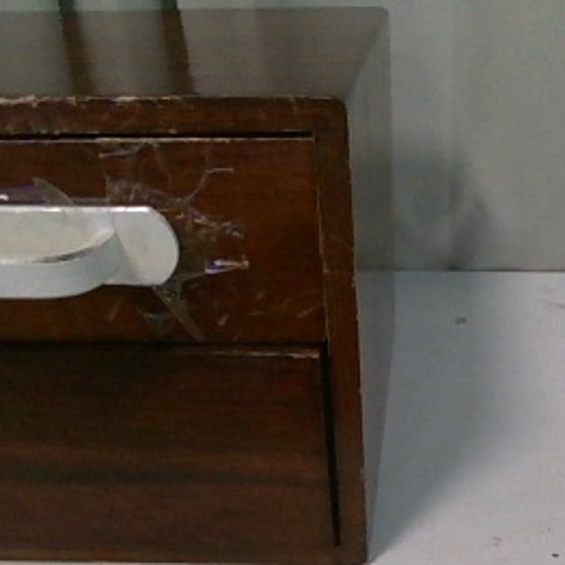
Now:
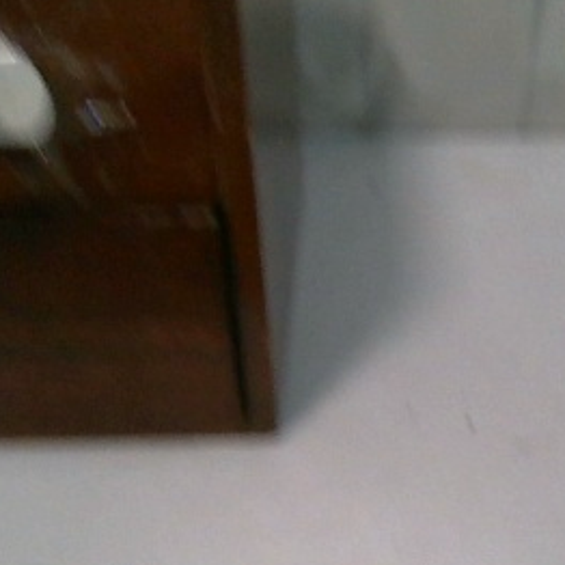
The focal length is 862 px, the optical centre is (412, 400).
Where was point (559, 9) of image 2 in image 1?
out of view
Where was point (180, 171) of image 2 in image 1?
[289, 312]
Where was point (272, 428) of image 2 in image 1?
[363, 555]
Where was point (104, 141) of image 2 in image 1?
[223, 285]
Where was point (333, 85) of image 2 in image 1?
[424, 225]
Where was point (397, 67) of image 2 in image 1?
[485, 210]
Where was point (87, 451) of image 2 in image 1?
out of view
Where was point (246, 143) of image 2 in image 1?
[351, 287]
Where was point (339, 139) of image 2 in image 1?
[428, 274]
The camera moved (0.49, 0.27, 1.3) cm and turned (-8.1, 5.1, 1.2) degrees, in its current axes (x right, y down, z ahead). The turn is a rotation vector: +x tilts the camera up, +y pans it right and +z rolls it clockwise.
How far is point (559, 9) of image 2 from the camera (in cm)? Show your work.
Same point in image 1: out of view, so can't triangulate
Estimated depth ≈ 56.7 cm
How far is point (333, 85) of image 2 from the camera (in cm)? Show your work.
Same point in image 1: (424, 225)
Lens distortion: small
With the camera's turn undone = (424, 225) rotated by (8.1, -5.1, -1.2) degrees = (341, 93)
Parallax in x = 341 − 333 = 8 px, too small to triangulate
Estimated depth ≈ 60.0 cm
